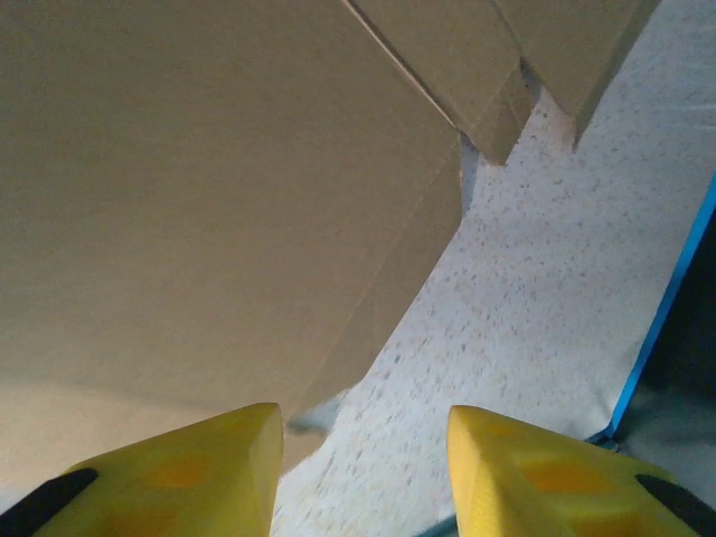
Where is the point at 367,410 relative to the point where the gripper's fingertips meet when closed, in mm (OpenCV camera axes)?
(4, 38, 128)

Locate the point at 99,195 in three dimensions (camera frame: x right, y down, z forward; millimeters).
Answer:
(-72, -20, 119)

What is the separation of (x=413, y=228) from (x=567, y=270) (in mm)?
151

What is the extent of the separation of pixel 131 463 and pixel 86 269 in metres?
0.079

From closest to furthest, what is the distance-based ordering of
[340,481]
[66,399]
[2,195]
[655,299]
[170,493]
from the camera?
1. [170,493]
2. [2,195]
3. [66,399]
4. [340,481]
5. [655,299]

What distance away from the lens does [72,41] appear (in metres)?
0.105

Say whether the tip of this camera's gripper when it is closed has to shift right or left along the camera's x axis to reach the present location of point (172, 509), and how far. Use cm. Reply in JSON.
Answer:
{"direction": "left", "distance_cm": 2.5}

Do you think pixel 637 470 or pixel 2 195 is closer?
pixel 637 470

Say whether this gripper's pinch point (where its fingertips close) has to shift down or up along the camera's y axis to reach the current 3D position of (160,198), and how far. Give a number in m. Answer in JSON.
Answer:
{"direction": "up", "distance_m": 0.055}

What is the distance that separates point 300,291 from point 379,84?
8.3 cm

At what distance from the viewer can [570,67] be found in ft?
0.705

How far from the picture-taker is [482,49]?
0.587ft

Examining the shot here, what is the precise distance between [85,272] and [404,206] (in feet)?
0.389

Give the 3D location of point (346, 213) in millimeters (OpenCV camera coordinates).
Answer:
(-5, -21, 169)

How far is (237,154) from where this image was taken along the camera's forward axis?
0.137m

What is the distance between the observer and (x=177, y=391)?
15.5cm

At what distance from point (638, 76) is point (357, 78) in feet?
0.657

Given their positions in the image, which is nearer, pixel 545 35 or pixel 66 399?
pixel 66 399

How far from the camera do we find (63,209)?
11.6 cm

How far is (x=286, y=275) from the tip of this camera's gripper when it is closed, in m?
0.083

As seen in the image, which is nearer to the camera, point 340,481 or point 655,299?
point 340,481

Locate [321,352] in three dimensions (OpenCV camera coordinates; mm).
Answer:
(-16, 37, 188)

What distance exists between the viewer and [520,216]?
237 millimetres

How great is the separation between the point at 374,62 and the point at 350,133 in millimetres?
26

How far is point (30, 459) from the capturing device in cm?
13.4

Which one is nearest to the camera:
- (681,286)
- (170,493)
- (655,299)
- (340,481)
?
(170,493)

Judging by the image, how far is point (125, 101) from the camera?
11.5cm
